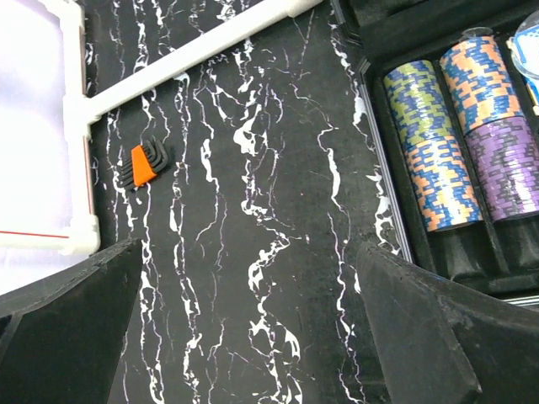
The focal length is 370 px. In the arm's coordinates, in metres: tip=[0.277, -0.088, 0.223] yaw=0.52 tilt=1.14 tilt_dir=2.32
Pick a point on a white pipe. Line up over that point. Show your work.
White pipe: at (209, 48)
Spot straight below the gripper: (353, 266)
Error right in the image ≈ -0.148 m
Error up in the image ≈ 0.255 m
Image right, in the arm's axes = (cos(yaw), sin(yaw)) = (cos(0.52), sin(0.52)) = (0.868, 0.497)
Image up, in the arm's axes = (-sin(yaw), cos(yaw)) = (-0.497, 0.868)
Move = error right · image right + error up · image up = -0.148 · (0.868, 0.497) + 0.255 · (-0.497, 0.868) = (-0.255, 0.148) m
Goal = tip + move = (0.277, -0.088) + (-0.255, 0.148) = (0.022, 0.060) m
Length of the move = √((-0.255)² + 0.148²) = 0.295 m
Lined up to begin with (within 0.02 m)? 0.295 ≥ 0.02, so no
